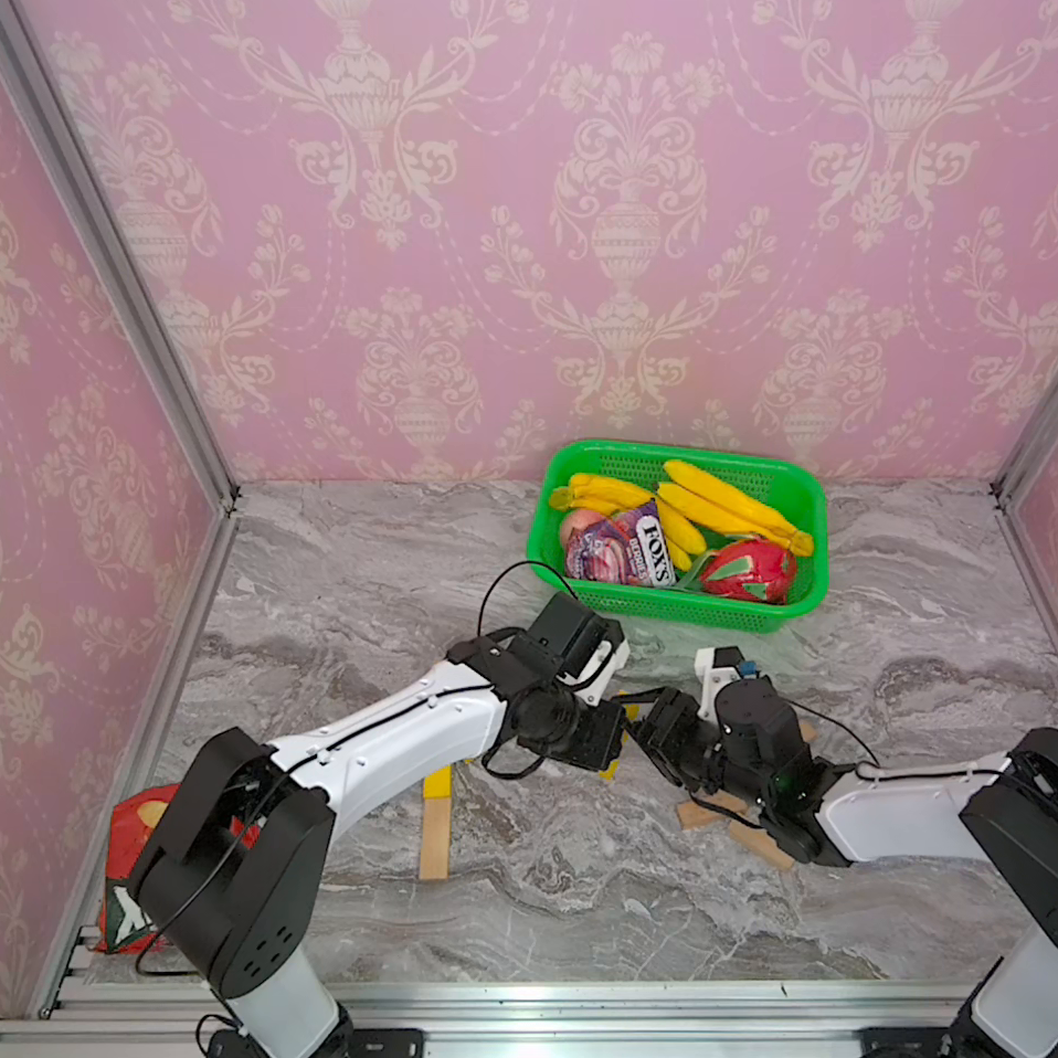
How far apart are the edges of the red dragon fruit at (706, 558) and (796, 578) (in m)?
0.12
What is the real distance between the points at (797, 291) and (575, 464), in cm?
36.2
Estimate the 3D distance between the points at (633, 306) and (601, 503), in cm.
26.1
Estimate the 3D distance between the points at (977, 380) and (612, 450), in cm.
50.6
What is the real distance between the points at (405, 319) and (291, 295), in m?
0.14
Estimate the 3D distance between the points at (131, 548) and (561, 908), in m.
0.69
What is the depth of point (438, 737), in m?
0.57
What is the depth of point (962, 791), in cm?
54.0
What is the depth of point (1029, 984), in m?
0.58
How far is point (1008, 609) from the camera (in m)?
1.10
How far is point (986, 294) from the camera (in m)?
1.01
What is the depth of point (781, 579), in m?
1.03
